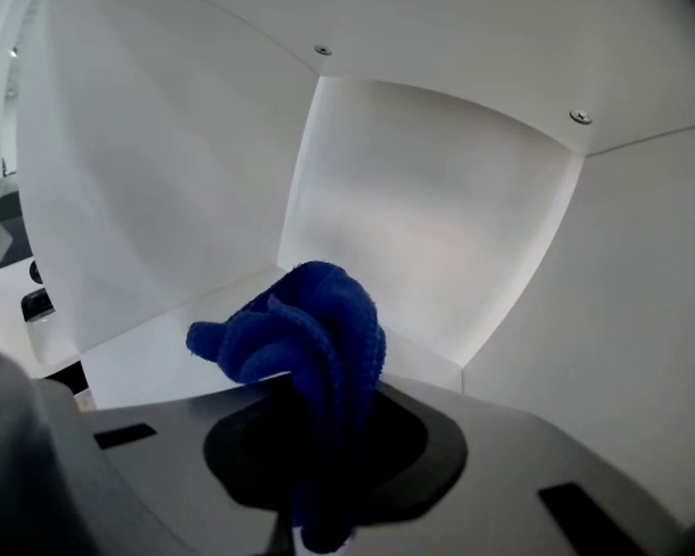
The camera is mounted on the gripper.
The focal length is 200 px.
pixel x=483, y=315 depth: 0.182 m.
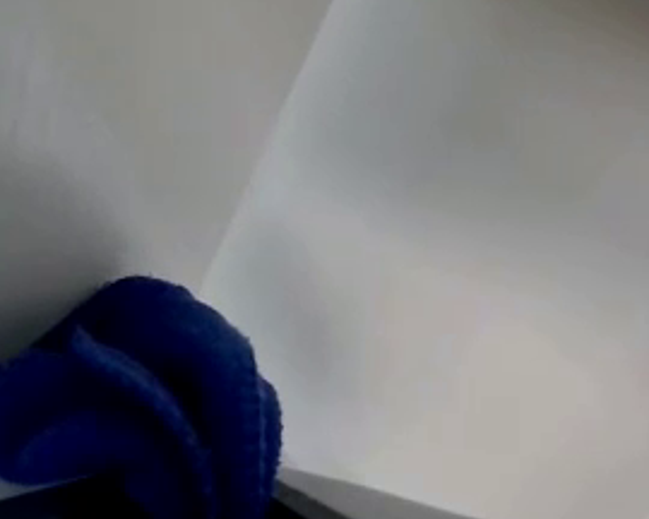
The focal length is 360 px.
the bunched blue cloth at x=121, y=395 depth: 0.074 m.
